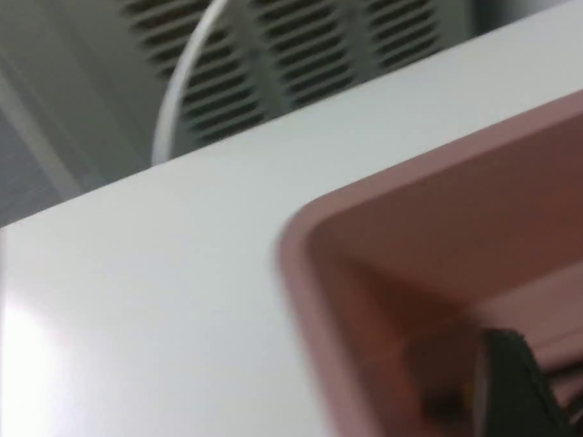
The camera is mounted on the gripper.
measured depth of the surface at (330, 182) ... 47.4 centimetres
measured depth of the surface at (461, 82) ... 50.5 centimetres
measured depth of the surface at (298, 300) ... 27.8 centimetres
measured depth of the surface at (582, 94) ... 29.8 centimetres
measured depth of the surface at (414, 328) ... 35.4 centimetres
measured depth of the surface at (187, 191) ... 52.5 centimetres
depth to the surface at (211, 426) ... 36.2 centimetres
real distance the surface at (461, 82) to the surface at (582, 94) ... 21.4 centimetres
